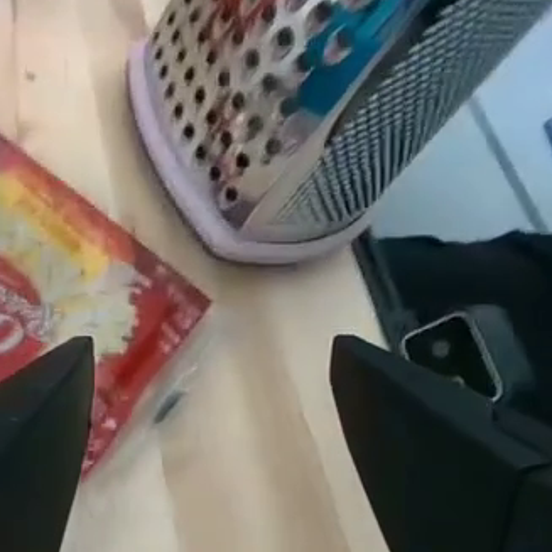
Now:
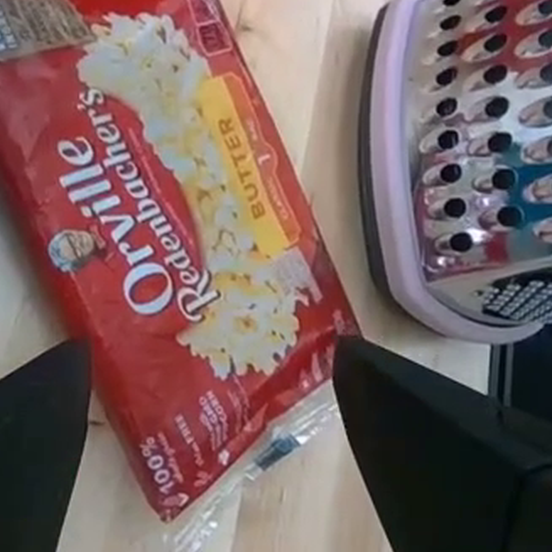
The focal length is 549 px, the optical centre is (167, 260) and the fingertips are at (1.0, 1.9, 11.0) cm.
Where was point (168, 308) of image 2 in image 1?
[22, 340]
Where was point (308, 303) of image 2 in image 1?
[140, 291]
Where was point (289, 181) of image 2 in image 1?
[94, 215]
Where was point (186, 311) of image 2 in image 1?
[38, 336]
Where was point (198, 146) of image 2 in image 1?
[6, 225]
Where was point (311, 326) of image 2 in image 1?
[150, 306]
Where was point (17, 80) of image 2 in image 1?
out of view
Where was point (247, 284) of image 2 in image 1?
[84, 299]
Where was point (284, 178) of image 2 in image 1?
[88, 215]
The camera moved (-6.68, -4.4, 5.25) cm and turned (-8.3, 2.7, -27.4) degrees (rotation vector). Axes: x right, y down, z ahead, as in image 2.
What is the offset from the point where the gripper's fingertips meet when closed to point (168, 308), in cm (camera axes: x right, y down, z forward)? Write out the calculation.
In image 1: (22, 340)
Lens distortion: small
Corrected for the turn = (22, 340) rotated by (8.3, -2.7, 27.4) degrees = (-7, 181)
Disparity in x = -7 - 168 = -175 px
Pixels from centre = -7 - 167 = -174 px
Depth = (focal length × move right - pixels from centre × move ahead) / disparity = (549 × (-6.68) - (-174) × 5.25) / (-175) = (-3667.32 - (-913.5)) / (-175) = -2753.82 / (-175) = 15.7 cm
Right of the camera = (x - centre x) × depth / focal length = (168 - 167) × 15.7 / 549 = 0.0 cm
Down from the camera = (y - centre y) × depth / focal length = (308 - 260) × 15.7 / 549 = 1.4 cm
Offset = (right, down, depth) - fingertips = (0.0, 1.4, 15.7) - (1.0, 1.9, 11.0) = (-1.0, -0.5, 4.7) cm
Between the fingers? no
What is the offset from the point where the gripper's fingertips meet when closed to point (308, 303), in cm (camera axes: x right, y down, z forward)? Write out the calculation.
In image 1: (140, 291)
Lens distortion: small
Corrected for the turn = (140, 291) rotated by (8.3, -2.7, 27.4) degrees = (122, 192)
Disparity in x = 122 - 308 = -186 px
Pixels from centre = 122 - 167 = -45 px
Depth = (focal length × move right - pixels from centre × move ahead) / disparity = (549 × (-6.68) - (-45) × 5.25) / (-186) = (-3667.32 - (-236.25)) / (-186) = -3431.07 / (-186) = 18.4 cm
Right of the camera = (x - centre x) × depth / focal length = (308 - 167) × 18.4 / 549 = 4.7 cm
Down from the camera = (y - centre y) × depth / focal length = (303 - 260) × 18.4 / 549 = 1.4 cm
Offset = (right, down, depth) - fingertips = (4.7, 1.4, 18.4) - (1.0, 1.9, 11.0) = (3.7, -0.5, 7.4) cm
Between the fingers? no
